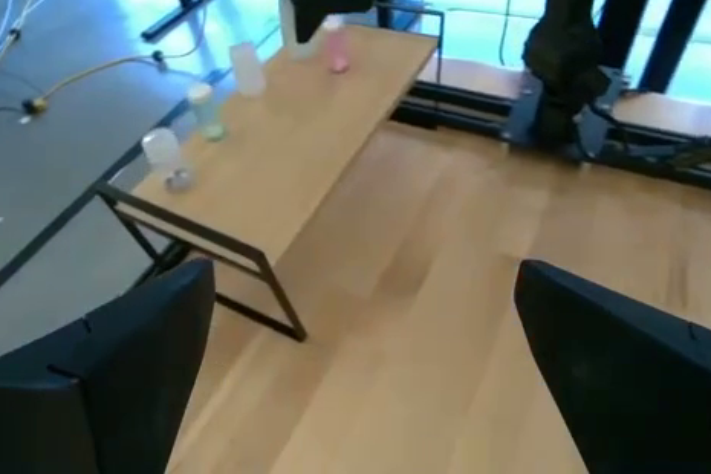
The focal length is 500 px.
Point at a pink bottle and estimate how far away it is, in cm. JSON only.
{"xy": [337, 48], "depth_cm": 61.7}
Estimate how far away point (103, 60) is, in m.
2.807
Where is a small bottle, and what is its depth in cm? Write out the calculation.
Location: (204, 106)
Edge pixels: (195, 83), (217, 139)
Size in pixels = √((217 - 195)² + (139 - 83)²) = 60 px
Actual size ≈ 6.6 cm
Depth = focal length × actual size / size in pixels = 500 × 6.6 / 60 = 55.0 cm
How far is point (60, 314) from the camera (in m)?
1.657
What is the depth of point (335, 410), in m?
0.484
